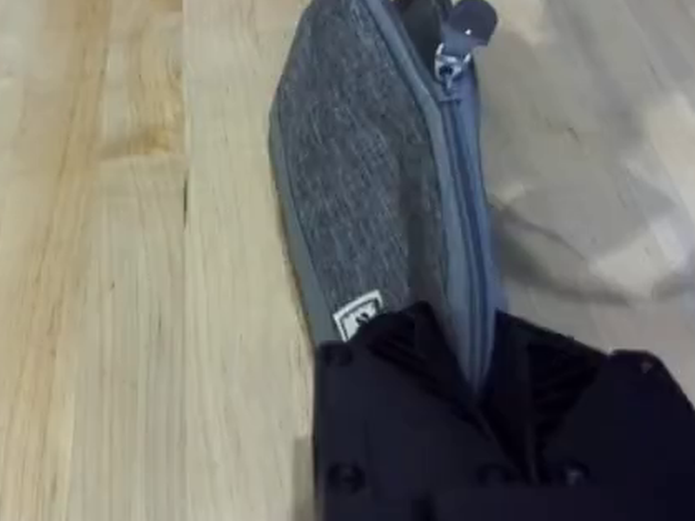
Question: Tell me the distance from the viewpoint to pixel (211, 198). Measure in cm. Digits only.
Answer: 30.4

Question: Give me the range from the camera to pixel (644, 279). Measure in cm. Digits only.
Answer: 29.1

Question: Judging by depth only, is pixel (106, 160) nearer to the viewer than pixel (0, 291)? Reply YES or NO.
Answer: NO

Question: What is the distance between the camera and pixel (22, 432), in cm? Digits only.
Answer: 23.6

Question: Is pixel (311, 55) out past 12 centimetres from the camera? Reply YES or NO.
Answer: YES

